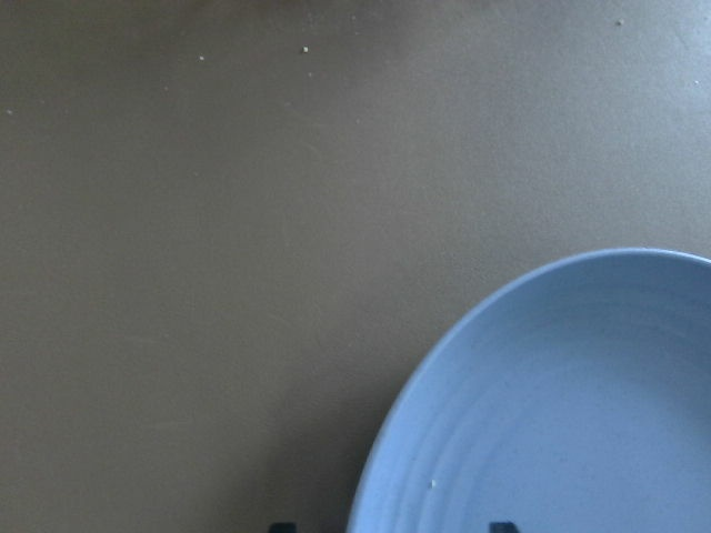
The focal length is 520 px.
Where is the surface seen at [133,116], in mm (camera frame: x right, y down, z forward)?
(-78, -54, 182)

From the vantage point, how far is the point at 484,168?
209 mm

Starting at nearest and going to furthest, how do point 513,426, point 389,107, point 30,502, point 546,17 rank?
point 30,502 < point 513,426 < point 389,107 < point 546,17

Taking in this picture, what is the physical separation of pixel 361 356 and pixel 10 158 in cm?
13.5

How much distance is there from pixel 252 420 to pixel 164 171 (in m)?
0.090

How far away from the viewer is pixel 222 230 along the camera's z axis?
180mm

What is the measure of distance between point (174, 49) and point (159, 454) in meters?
0.143

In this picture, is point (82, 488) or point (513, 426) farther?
point (513, 426)

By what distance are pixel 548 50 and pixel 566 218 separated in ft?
0.258

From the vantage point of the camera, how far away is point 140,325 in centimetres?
16.7

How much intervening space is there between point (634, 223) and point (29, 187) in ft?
0.757

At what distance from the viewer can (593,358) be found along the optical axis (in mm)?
190

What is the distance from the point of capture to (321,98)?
0.200 meters

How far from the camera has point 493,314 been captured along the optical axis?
0.555 ft

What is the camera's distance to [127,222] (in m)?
0.173

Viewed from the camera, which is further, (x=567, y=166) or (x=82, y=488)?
(x=567, y=166)

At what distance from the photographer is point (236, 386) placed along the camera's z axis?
16.9cm

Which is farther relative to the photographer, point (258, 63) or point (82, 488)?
point (258, 63)

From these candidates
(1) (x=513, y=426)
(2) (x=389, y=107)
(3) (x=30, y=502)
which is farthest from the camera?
(2) (x=389, y=107)

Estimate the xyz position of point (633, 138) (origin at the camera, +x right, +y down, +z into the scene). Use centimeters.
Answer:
(12.3, -5.8, 22.9)

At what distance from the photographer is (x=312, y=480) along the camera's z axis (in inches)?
6.60

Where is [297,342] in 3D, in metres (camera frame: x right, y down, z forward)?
(-0.020, 0.025, 0.176)

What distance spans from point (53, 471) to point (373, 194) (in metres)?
0.137
